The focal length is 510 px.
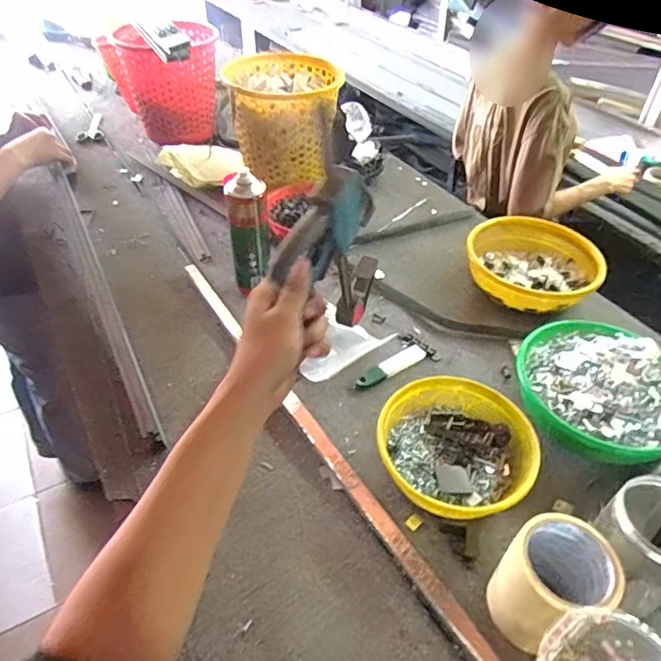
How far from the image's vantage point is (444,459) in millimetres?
646

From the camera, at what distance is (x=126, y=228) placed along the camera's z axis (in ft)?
3.348

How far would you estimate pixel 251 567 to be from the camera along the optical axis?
0.574 m

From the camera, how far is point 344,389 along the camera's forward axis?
749 mm

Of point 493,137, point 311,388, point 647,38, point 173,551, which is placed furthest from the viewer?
point 647,38

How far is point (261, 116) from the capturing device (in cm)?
97.0

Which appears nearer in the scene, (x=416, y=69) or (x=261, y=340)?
(x=261, y=340)

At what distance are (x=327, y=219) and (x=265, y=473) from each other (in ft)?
1.141

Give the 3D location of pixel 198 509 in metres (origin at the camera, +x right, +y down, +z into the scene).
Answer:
(-0.103, 0.140, 0.401)

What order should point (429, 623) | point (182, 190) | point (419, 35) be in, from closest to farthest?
1. point (429, 623)
2. point (182, 190)
3. point (419, 35)

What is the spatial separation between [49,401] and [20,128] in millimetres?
707

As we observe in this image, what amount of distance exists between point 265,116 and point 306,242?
619 mm

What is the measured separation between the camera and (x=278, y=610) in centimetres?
54.3

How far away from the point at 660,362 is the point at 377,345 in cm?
39.2

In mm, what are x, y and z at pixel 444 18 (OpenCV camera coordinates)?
(448, -1221, 2009)

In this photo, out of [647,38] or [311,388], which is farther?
[647,38]

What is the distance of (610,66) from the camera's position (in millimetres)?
1552

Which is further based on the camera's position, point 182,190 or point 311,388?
point 182,190

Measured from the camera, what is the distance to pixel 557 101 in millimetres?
1066

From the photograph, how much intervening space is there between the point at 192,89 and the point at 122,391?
0.792m

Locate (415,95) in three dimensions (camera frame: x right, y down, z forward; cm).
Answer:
(29.9, -82.2, 179.7)

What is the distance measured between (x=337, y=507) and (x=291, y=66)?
0.888 meters

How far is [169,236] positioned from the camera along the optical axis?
3.317 feet
